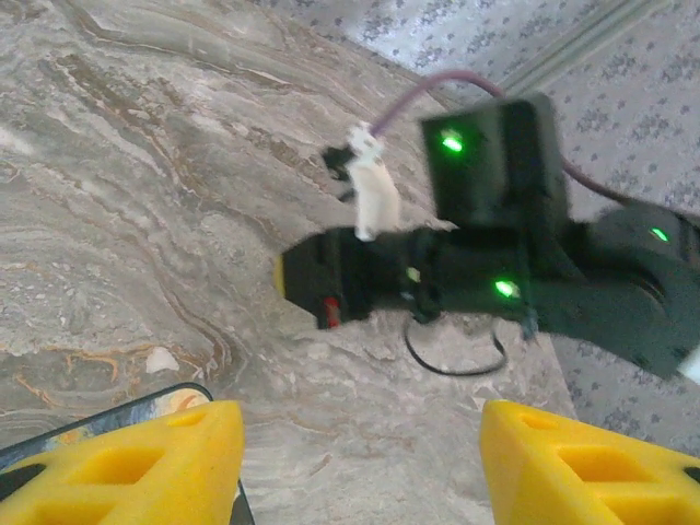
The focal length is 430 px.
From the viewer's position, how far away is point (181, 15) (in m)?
0.42

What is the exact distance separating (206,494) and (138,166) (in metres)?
0.32

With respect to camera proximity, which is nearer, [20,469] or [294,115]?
[20,469]

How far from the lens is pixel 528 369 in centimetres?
59.4

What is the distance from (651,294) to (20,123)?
39.0 cm

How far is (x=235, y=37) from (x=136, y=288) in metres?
0.31

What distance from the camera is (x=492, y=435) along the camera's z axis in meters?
0.09

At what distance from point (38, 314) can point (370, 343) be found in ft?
0.88

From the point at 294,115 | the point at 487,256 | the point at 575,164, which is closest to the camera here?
the point at 487,256

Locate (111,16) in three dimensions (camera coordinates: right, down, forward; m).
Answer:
(-0.213, -0.214, 0.369)

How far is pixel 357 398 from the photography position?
0.39 m

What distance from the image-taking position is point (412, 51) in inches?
26.45

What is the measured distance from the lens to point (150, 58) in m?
0.38

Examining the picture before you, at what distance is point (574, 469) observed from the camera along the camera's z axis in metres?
0.07

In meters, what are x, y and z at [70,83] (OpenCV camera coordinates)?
(-0.217, -0.137, 0.324)

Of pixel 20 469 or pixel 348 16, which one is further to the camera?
pixel 348 16

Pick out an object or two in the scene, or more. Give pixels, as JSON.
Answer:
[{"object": "dark wire ring", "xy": [454, 373]}]

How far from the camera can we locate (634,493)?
0.06 m
